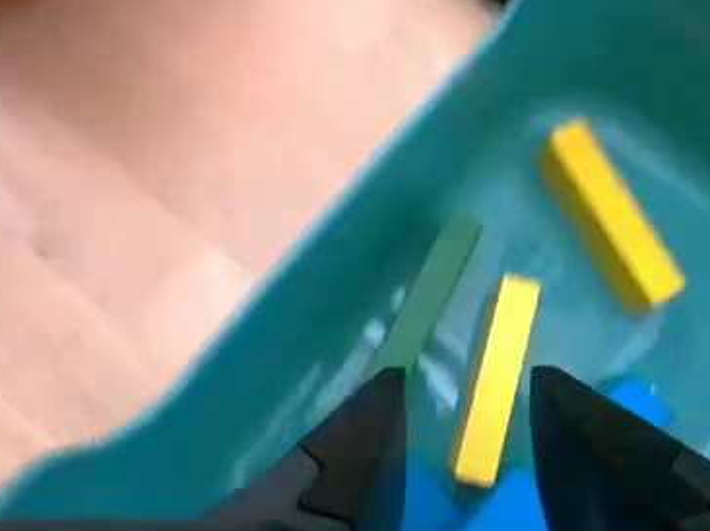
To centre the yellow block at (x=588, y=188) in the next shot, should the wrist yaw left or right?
right
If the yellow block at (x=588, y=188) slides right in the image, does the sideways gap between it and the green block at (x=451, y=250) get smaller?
no
